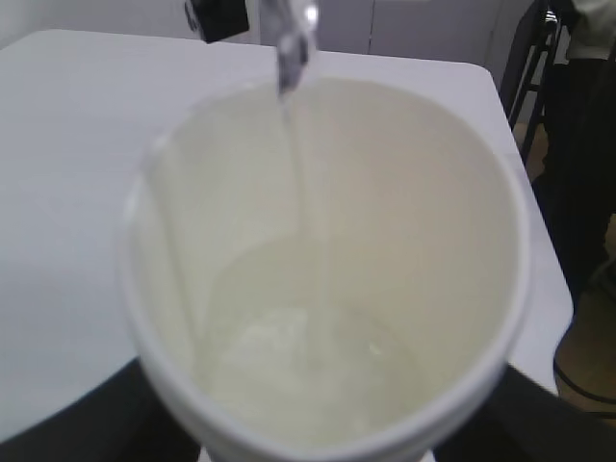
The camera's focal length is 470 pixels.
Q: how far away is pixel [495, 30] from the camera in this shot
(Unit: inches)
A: about 55.7 in
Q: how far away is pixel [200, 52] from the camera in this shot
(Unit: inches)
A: about 23.1 in
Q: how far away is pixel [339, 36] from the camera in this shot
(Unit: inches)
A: about 61.1 in
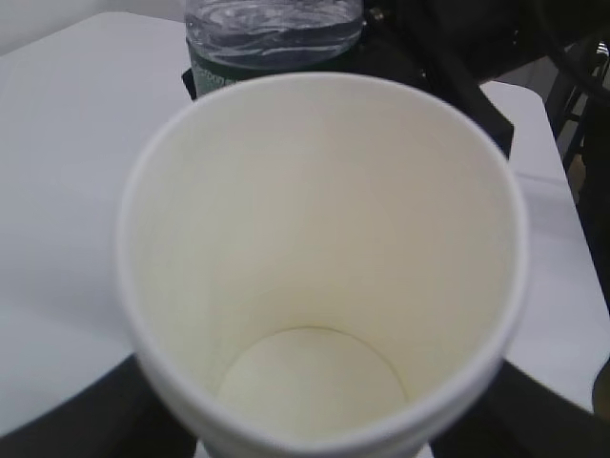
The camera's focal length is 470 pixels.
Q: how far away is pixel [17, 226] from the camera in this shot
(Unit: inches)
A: about 12.0 in
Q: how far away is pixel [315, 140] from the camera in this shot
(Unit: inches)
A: about 4.2 in
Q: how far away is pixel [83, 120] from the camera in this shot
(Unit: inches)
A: about 16.5 in
